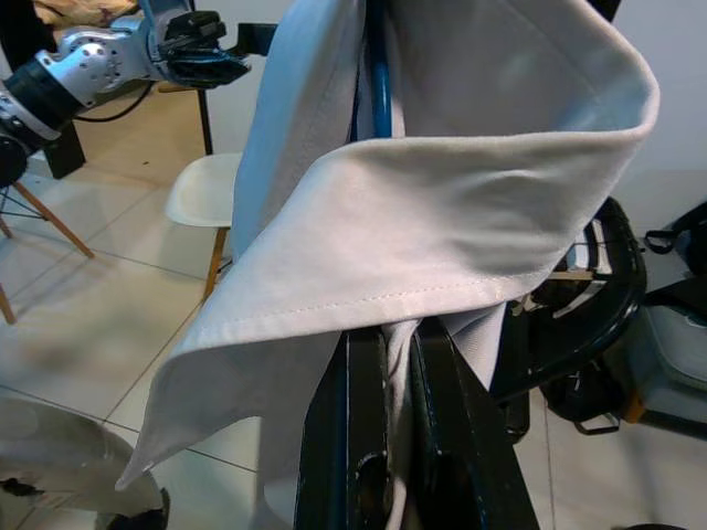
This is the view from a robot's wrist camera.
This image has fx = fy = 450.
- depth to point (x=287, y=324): 3.2 in
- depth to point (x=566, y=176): 3.0 in
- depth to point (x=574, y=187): 3.1 in
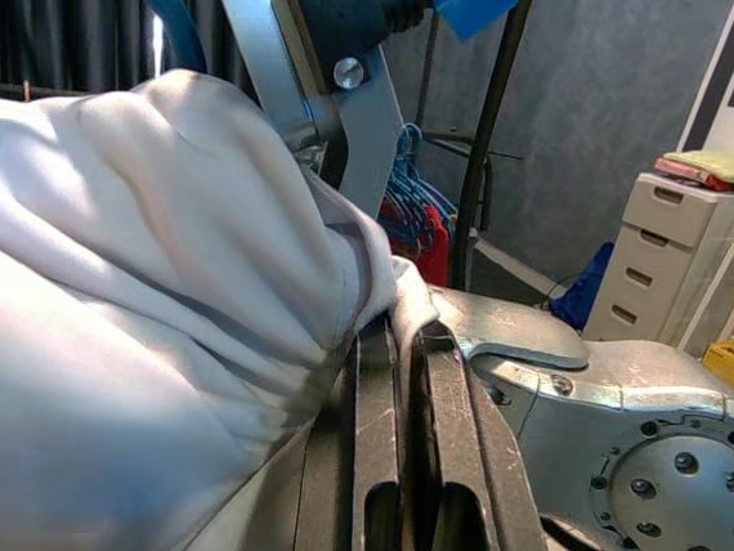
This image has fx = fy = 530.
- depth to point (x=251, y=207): 3.4 in
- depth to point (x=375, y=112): 4.4 in
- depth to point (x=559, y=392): 6.3 in
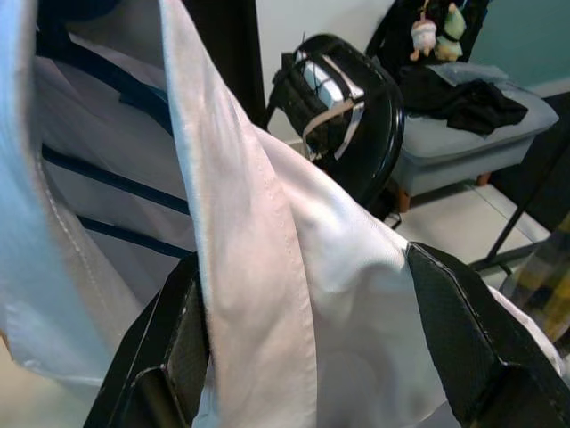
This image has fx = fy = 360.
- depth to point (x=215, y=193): 3.1 in
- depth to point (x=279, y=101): 25.9 in
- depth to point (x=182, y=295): 3.0 in
